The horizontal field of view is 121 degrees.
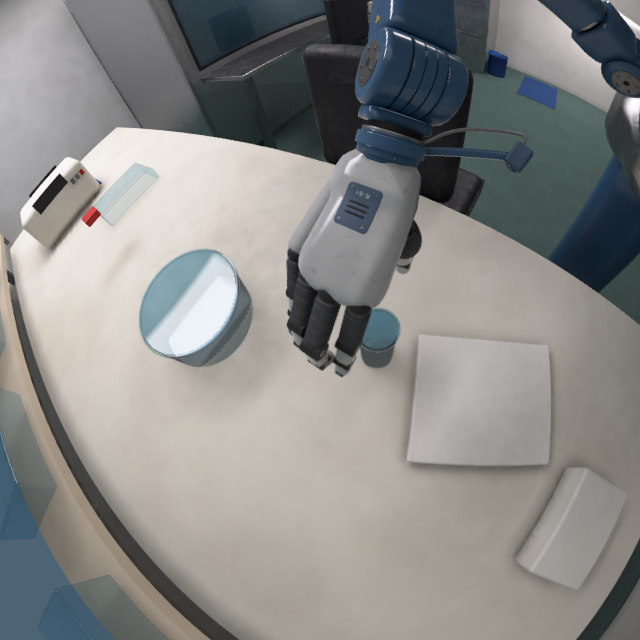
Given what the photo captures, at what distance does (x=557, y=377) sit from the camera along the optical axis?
19.84 inches

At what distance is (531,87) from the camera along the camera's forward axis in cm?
237.2

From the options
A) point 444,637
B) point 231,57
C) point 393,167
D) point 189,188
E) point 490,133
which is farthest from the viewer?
point 490,133

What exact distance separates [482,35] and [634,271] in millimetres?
3144

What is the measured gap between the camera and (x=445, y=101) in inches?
7.41

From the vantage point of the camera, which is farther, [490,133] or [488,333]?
[490,133]

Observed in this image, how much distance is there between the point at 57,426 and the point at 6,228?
2748 millimetres

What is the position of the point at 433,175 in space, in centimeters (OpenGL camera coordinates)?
(30.6, 38.9, -71.3)

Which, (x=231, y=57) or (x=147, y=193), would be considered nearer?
(x=147, y=193)

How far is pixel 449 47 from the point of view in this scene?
0.560ft

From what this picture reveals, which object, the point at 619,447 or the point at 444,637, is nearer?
the point at 444,637

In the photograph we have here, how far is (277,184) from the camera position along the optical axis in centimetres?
85.7

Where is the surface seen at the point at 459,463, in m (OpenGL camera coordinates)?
(0.254, -0.261, -0.468)

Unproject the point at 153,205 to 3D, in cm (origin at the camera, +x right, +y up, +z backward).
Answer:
(-61.8, 42.5, -95.3)

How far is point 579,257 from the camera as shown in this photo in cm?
82.7

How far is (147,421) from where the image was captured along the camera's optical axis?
2.047 feet

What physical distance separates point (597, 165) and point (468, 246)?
2.836 meters

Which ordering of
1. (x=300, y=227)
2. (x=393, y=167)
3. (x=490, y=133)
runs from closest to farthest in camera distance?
(x=393, y=167) → (x=300, y=227) → (x=490, y=133)

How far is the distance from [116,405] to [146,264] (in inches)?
17.17

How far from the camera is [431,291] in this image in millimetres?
635

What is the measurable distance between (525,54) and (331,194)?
16.440ft

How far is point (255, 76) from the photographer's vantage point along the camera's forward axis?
5.995 ft

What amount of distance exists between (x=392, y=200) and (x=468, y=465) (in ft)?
1.582
